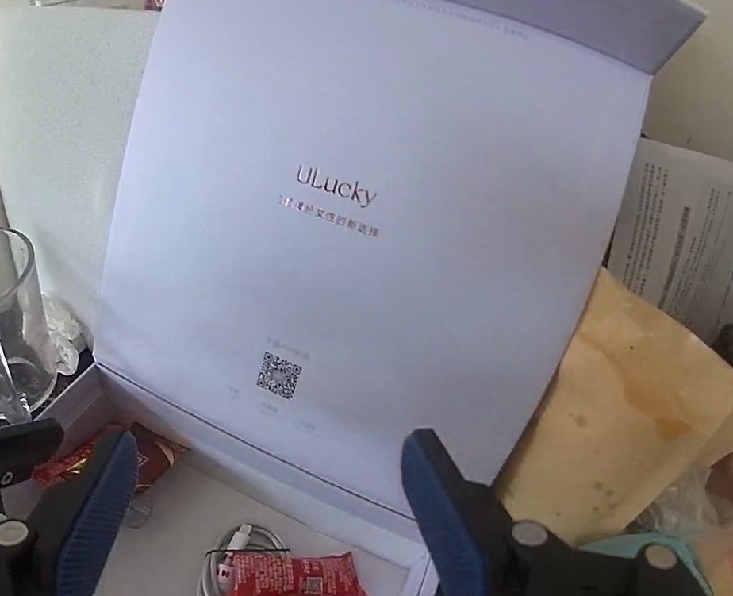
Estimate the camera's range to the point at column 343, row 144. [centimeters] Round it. 19cm
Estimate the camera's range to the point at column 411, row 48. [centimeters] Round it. 18cm
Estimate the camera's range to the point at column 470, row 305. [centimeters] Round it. 19cm
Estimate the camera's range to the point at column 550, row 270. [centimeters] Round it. 18cm
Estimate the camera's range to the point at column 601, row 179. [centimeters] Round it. 17cm
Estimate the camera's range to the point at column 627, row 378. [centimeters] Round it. 17cm
